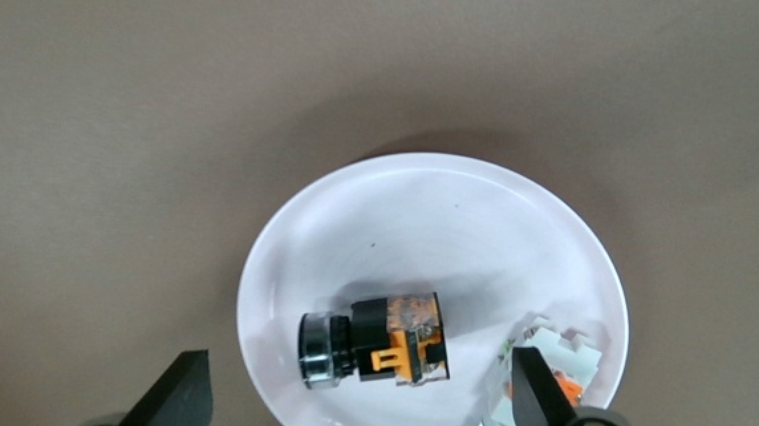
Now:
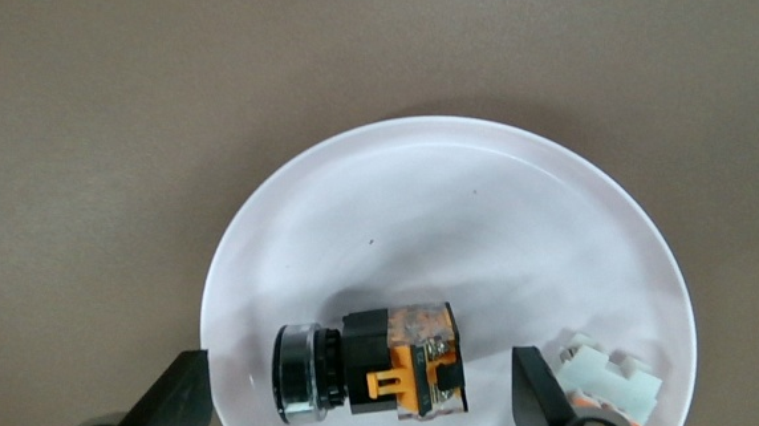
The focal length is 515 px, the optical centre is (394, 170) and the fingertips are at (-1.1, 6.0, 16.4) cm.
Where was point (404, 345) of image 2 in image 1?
[400, 330]
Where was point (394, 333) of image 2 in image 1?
[392, 320]
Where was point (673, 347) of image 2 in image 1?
[612, 326]
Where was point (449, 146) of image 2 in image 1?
[437, 172]
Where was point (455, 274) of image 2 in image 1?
[442, 269]
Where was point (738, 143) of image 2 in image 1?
[668, 167]
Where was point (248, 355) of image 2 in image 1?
[276, 333]
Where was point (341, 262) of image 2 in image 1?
[349, 260]
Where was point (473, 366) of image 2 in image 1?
[454, 342]
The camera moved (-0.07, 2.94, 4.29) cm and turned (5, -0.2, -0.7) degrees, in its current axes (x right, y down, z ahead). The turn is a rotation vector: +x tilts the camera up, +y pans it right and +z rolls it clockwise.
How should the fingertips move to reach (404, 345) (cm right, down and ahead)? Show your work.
Match in image 1: (400, 330)
Lens distortion: small
Corrected for the turn = (400, 330) rotated by (-5, 0.2, 0.7) degrees = (400, 381)
Shift in y = 381 - 345 = 36 px
Pixels from centre = 381 - 170 = 211 px
Depth = (focal length × move down - pixels from centre × move ahead) / shift = (515 × 2.94 - 211 × 4.29) / 36 = (1514.1 - 905.19) / 36 = 608.91 / 36 = 16.9 cm
Right of the camera = (x - centre x) × depth / focal length = (404 - 394) × 16.9 / 515 = 0.3 cm
Down from the camera = (y - centre y) × depth / focal length = (345 - 170) × 16.9 / 515 = 5.7 cm
Offset = (right, down, depth) - fingertips = (0.3, 5.7, 16.9) - (-1.1, 6.0, 16.4) = (1.4, -0.3, 0.5) cm
Is that point where the fingertips would close? yes
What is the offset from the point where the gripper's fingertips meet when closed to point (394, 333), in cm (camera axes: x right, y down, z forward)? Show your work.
Match in image 1: (392, 320)
Lens distortion: small
Corrected for the turn = (392, 320) rotated by (-5, 0.2, 0.7) degrees = (392, 370)
Shift in y = 370 - 333 = 37 px
Pixels from centre = 370 - 170 = 200 px
Depth = (focal length × move down - pixels from centre × move ahead) / shift = (515 × 2.94 - 200 × 4.29) / 37 = (1514.1 - 858) / 37 = 656.1 / 37 = 17.7 cm
Right of the camera = (x - centre x) × depth / focal length = (394 - 394) × 17.7 / 515 = 0.0 cm
Down from the camera = (y - centre y) × depth / focal length = (333 - 170) × 17.7 / 515 = 5.6 cm
Offset = (right, down, depth) - fingertips = (0.0, 5.6, 17.7) - (-1.1, 6.0, 16.4) = (1.1, -0.4, 1.3) cm
Is that point where the fingertips would close? maybe
